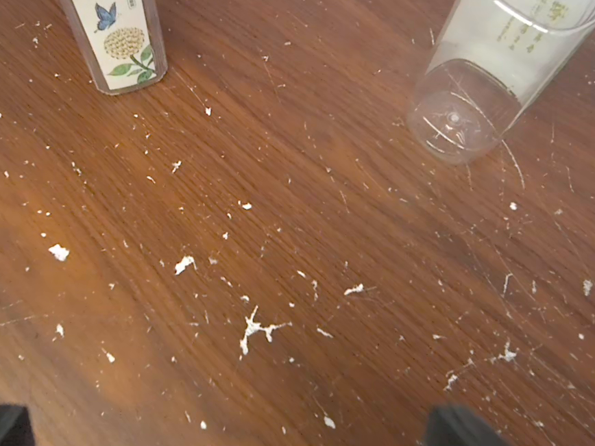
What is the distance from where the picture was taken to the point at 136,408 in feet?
0.852

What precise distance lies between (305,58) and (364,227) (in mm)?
147

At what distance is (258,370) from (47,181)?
0.624 feet

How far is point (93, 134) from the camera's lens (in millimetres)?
325

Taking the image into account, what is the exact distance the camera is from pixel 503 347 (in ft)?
1.005

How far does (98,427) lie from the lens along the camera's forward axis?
0.253 m

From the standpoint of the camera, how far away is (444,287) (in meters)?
0.317

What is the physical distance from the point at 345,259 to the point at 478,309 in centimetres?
8.0

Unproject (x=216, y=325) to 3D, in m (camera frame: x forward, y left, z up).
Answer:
(0.285, 0.051, -0.057)

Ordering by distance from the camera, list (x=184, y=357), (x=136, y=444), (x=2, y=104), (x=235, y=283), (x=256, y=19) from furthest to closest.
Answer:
(x=256, y=19), (x=2, y=104), (x=235, y=283), (x=184, y=357), (x=136, y=444)

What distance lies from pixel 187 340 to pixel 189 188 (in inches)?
3.86

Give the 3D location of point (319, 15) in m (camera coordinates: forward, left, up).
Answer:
(0.406, -0.018, 0.173)

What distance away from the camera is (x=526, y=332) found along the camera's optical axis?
312 millimetres

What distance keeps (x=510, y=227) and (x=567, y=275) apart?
4.0cm

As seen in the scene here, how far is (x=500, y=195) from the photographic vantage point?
1.148 ft

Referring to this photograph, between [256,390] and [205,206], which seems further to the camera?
[205,206]

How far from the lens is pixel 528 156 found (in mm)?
368

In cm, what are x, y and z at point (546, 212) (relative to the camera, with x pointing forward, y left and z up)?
(34.9, -16.1, 0.9)

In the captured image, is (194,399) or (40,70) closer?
(194,399)

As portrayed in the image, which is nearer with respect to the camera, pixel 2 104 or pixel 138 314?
pixel 138 314

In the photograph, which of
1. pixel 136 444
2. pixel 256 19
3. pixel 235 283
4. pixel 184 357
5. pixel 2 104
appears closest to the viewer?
pixel 136 444

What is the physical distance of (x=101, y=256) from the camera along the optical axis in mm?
290

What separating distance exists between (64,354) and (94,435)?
4.6 cm
